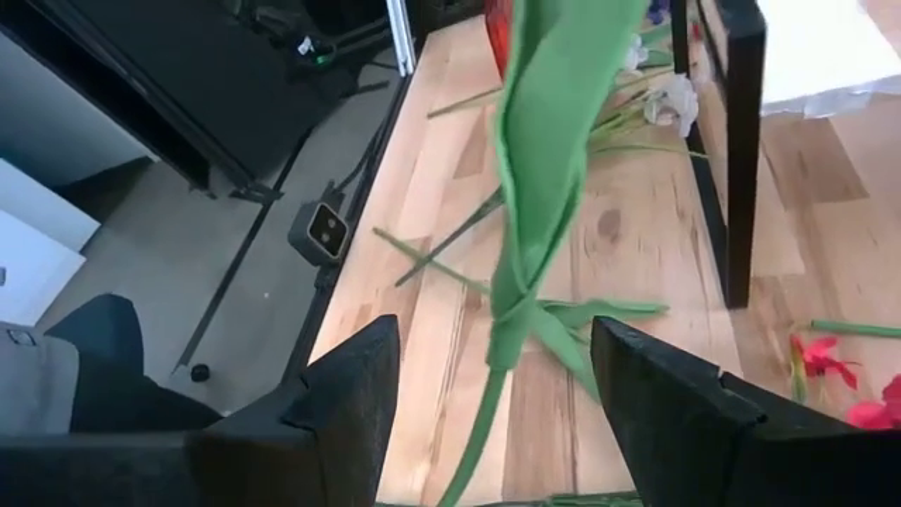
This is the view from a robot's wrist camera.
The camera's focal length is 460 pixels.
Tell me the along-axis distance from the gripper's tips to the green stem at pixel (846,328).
That'd be 11 cm.
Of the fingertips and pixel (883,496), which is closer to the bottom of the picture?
Pixel (883,496) is nearer the bottom of the picture than the fingertips.
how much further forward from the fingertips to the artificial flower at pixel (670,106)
28 cm.
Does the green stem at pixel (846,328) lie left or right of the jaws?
I'm going with right.
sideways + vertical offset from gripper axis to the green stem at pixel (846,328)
Move 19 cm right and 7 cm down.
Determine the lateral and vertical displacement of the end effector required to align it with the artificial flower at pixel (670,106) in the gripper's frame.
That's 16 cm right and 4 cm up.
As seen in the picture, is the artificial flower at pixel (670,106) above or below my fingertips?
The artificial flower at pixel (670,106) appears above the fingertips in the picture.
